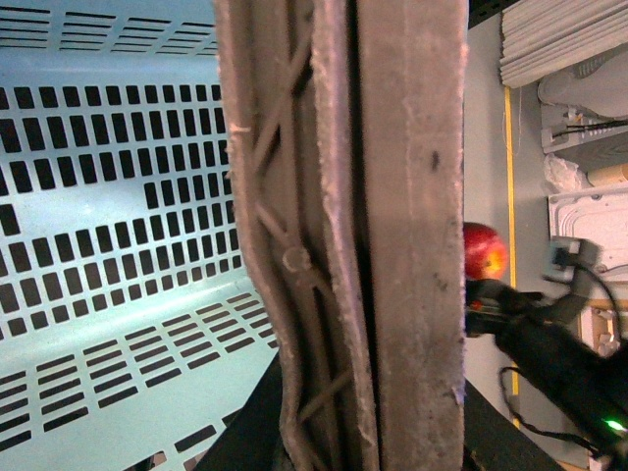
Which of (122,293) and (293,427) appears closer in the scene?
(293,427)

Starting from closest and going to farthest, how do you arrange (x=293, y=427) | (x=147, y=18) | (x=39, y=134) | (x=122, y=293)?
(x=293, y=427) → (x=147, y=18) → (x=39, y=134) → (x=122, y=293)

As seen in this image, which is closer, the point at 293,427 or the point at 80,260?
the point at 293,427

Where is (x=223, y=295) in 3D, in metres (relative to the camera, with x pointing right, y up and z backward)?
(-0.083, -0.051, -0.360)

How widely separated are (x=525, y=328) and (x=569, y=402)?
66mm

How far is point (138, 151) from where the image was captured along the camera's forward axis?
29.3cm

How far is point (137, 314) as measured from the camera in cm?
32.0

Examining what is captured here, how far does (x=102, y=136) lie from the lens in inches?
10.86

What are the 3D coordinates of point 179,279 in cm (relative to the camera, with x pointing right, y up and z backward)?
(-11.5, -3.4, -33.5)

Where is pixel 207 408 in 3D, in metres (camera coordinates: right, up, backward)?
(-0.067, -0.107, -0.247)

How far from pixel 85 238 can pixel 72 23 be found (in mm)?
149

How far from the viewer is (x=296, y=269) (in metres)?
0.072

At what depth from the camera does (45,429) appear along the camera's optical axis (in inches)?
8.94

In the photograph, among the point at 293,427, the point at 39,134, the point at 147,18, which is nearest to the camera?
the point at 293,427

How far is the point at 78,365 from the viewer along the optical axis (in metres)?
0.279

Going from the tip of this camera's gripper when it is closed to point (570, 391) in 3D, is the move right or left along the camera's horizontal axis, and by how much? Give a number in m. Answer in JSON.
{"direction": "right", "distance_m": 0.199}

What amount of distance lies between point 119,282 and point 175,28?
190 millimetres

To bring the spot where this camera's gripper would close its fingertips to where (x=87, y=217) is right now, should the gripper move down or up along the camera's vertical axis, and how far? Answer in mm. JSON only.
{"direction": "up", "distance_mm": 38}

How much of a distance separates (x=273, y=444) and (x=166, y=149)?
28.2cm

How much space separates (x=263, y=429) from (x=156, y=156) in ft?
0.907

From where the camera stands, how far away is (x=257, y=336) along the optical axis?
31.0 centimetres

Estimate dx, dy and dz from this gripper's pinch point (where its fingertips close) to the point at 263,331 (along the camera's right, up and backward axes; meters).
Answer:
(-0.049, -0.052, -0.213)

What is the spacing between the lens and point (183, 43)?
25.5 centimetres

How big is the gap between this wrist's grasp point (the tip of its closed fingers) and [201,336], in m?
0.238

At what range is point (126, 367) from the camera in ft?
0.909

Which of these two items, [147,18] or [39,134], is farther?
[39,134]

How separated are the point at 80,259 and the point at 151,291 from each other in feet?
0.197
